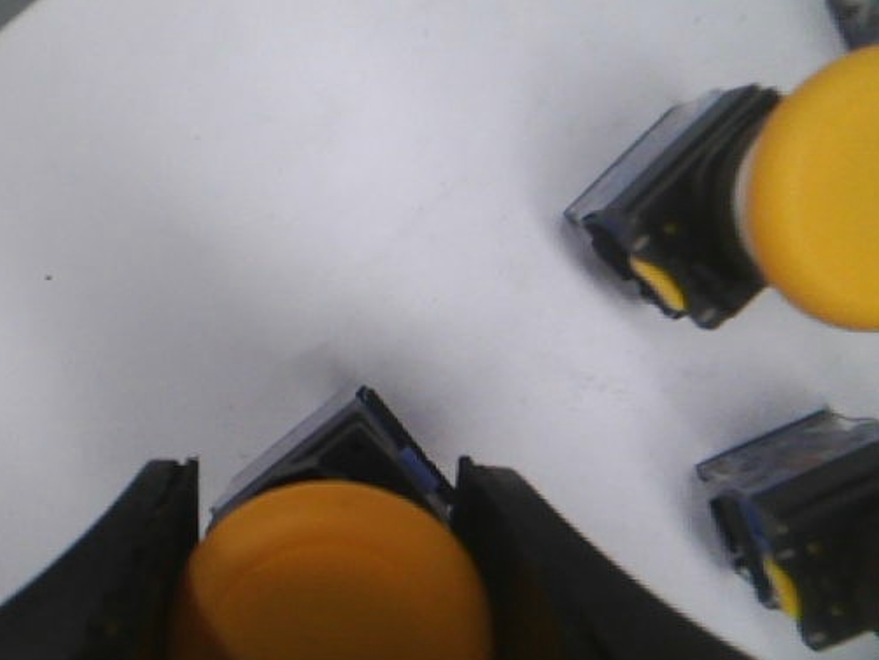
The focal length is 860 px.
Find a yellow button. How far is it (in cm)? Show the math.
Location: (815, 202)
Endpoints: (815, 76), (815, 315)
Span in the image = 315 − 76 = 239 px
Physical span ≈ 3.2 cm
Depth = focal length × physical span ÷ span in the image = 860 × 3.2 ÷ 239 = 11.5 cm
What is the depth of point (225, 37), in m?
0.183
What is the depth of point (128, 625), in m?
0.084
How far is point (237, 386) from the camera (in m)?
0.192
